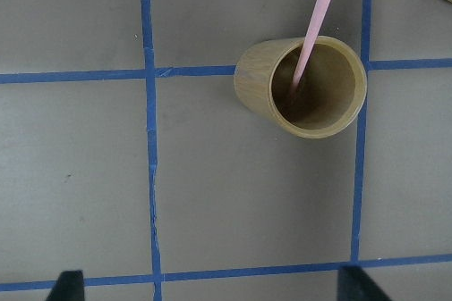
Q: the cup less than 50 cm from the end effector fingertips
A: Yes
